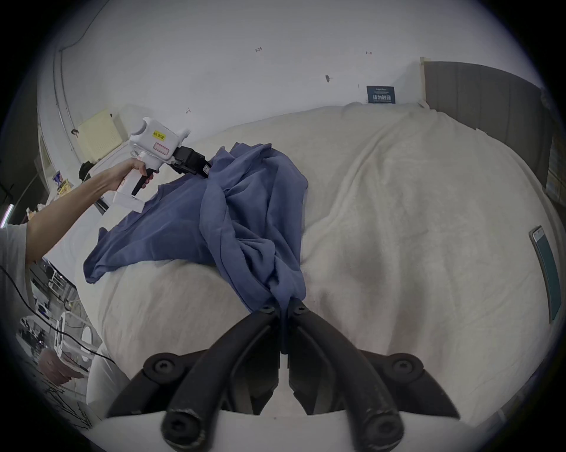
[request] Compare the depth of pixel [214, 331] and pixel [363, 138]. Which is farther? Reply in plain English.
[reply] Between pixel [214, 331] and pixel [363, 138], the greater distance from the camera belongs to pixel [363, 138].
[request] closer to camera: pixel [166, 172] or pixel [248, 278]? Reply in plain English.
[reply] In the comparison between pixel [166, 172] and pixel [248, 278], the closer to the camera is pixel [248, 278].
[request] Is pixel [169, 232] nearer the camera than pixel [353, 137] is? True or false?
[reply] true
[request] From the camera, how far is pixel [398, 234] (centimeters)? Reply in plain English.
[reply] The z-distance from the camera to pixel [398, 234] is 14.3 cm.
[request] Please estimate how far pixel [248, 278] lies from pixel [214, 331]. [centimeters] Reply in plain English.
[reply] Pixel [248, 278] and pixel [214, 331] are 6.8 cm apart.
